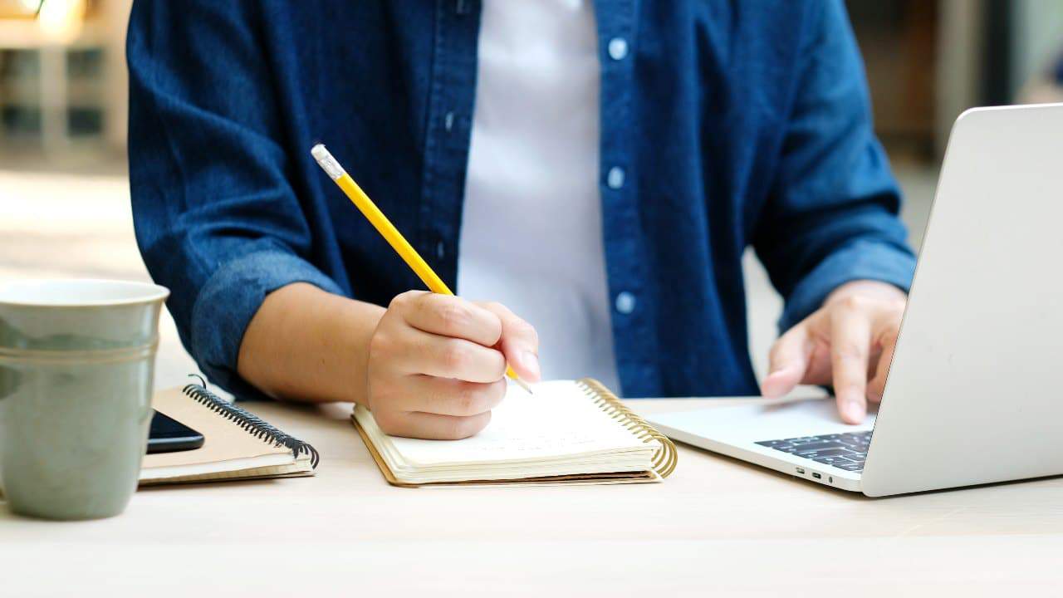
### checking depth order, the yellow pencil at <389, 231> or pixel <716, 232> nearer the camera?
The yellow pencil at <389, 231>

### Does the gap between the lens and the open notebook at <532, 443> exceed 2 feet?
Yes

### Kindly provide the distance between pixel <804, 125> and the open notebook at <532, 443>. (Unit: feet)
1.8 feet

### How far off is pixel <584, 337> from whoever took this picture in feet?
4.5 feet

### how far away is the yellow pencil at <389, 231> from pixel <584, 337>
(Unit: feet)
1.4 feet

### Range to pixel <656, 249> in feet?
4.5 feet

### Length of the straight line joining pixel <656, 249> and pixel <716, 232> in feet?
0.2 feet

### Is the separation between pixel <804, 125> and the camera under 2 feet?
No

